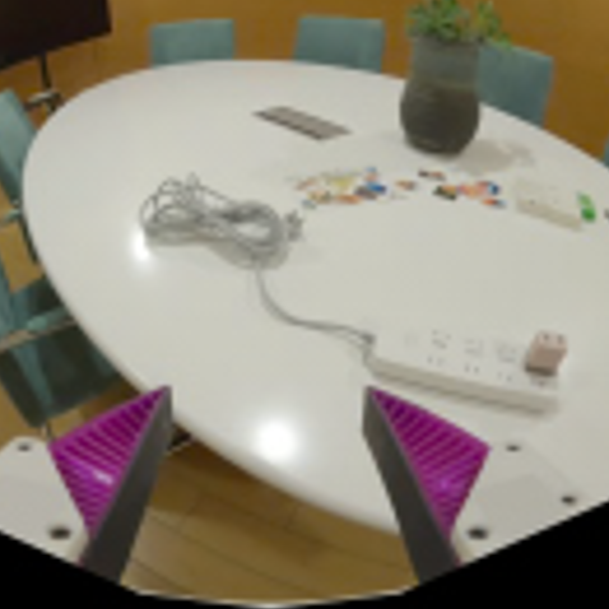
camera depth of the round white table at x=262, y=350: 18.7 inches
camera depth of the potted plant at x=448, y=67: 28.7 inches
larger camera distance the spot at x=420, y=95 or the white power strip at x=457, y=355: the spot at x=420, y=95
further back: the spot at x=411, y=239 or the spot at x=225, y=39: the spot at x=225, y=39
the spot at x=267, y=104 vs the spot at x=285, y=44 farther: the spot at x=285, y=44
Distance (the round white table at x=262, y=350, the potted plant at x=448, y=67): 27.9 inches
